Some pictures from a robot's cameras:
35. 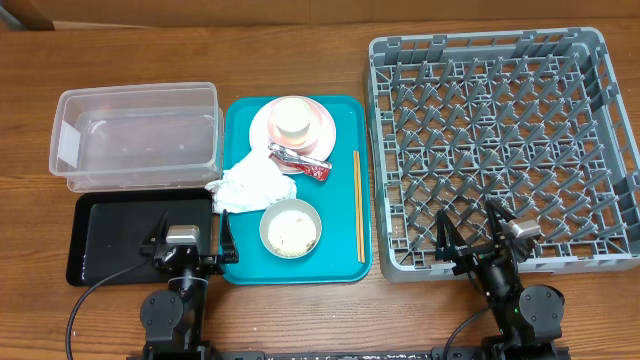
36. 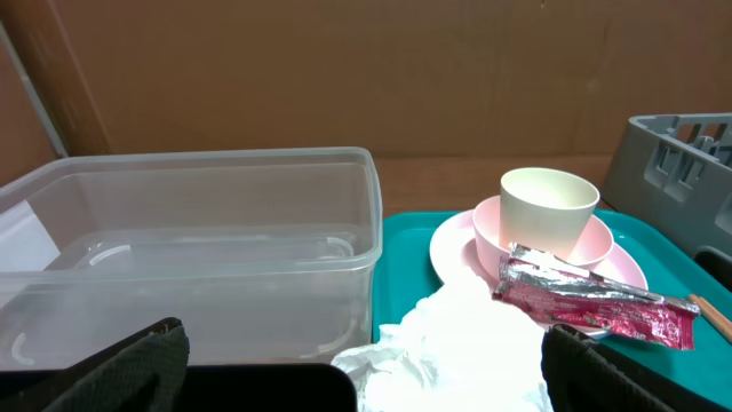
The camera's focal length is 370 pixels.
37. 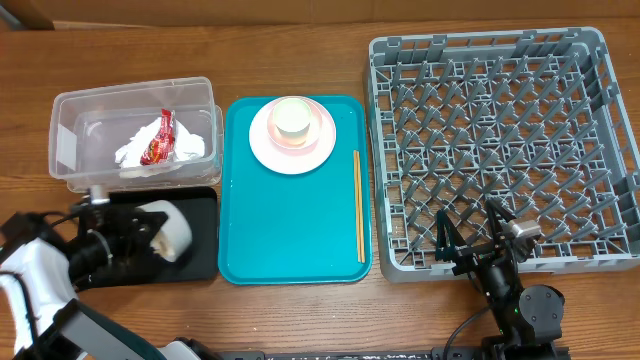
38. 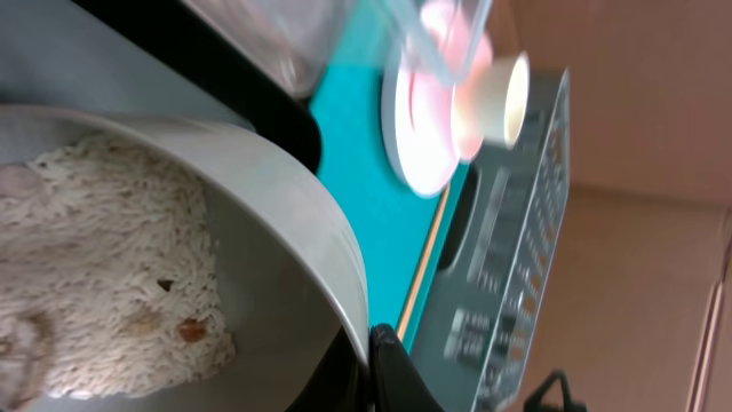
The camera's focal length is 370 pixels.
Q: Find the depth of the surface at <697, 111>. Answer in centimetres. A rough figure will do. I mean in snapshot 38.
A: The surface at <697, 111> sits about 64 cm away.
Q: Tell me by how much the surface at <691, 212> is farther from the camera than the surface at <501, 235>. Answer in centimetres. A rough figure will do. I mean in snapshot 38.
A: 43 cm.
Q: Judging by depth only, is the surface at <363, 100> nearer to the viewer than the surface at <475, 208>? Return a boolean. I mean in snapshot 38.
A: true
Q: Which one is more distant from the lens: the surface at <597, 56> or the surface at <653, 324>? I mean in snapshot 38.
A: The surface at <653, 324> is the more distant one.
